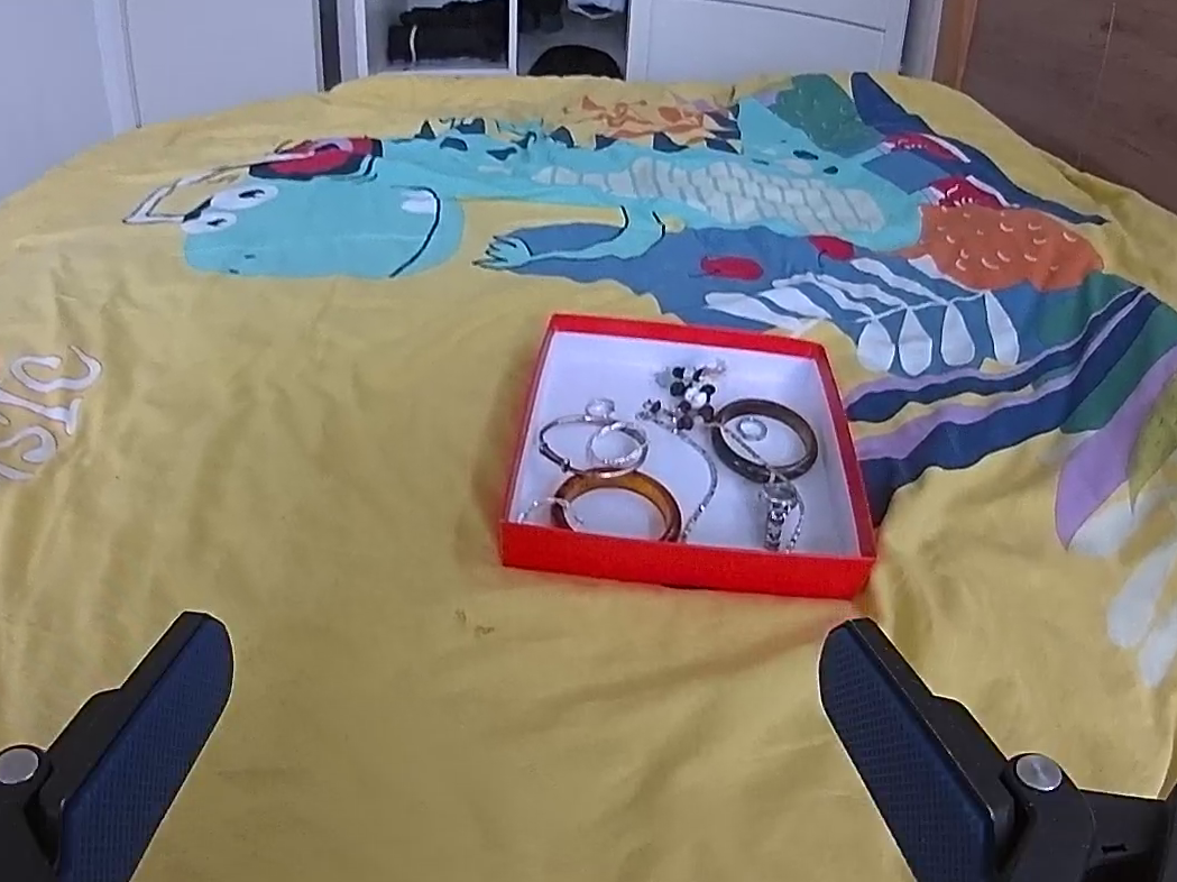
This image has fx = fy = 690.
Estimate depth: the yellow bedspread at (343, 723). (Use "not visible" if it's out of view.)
It's about 0.293m away.
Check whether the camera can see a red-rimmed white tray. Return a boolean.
true
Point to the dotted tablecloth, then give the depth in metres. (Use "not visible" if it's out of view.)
not visible
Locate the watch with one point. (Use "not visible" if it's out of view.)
(781, 515)
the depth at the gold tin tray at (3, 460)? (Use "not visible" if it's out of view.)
not visible
